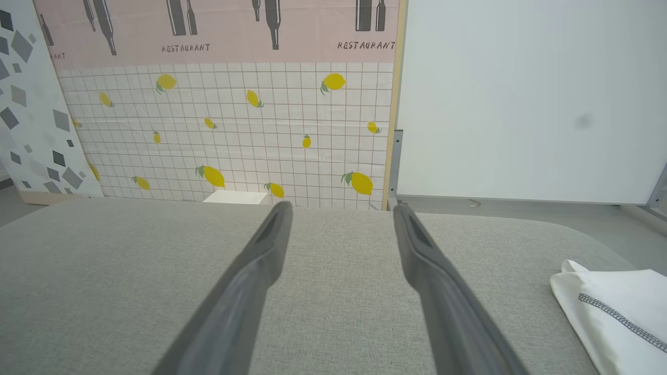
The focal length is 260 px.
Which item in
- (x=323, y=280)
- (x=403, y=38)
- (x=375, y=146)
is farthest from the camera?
(x=375, y=146)

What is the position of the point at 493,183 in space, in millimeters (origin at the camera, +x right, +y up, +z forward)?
(677, 16, 1073)

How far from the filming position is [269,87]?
861mm

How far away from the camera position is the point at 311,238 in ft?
1.223

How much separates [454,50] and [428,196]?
0.577 metres

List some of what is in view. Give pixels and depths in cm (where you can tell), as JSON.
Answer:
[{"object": "grey padded desk", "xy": [333, 291], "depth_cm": 28.1}, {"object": "garment", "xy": [619, 307]}]

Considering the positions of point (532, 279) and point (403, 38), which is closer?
point (532, 279)

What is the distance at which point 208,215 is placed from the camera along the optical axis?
446mm

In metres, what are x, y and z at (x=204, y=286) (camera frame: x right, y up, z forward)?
(-0.145, -0.112, 0.287)

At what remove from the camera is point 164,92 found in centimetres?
91.1

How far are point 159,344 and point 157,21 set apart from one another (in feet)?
3.292

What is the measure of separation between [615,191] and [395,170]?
0.920 meters

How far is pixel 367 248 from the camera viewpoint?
35.1 cm

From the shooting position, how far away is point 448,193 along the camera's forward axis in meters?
1.118

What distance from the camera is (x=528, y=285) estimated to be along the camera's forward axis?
29.2cm

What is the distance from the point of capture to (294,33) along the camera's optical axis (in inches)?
31.12

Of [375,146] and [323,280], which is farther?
[375,146]

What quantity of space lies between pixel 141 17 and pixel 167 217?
80.2cm
